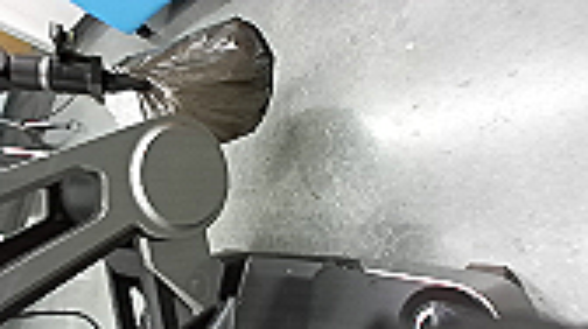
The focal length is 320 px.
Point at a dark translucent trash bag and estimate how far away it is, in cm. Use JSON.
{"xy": [208, 75], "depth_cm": 61.8}
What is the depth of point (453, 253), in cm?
59.0
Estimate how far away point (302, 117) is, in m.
0.91
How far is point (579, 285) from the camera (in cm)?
47.5
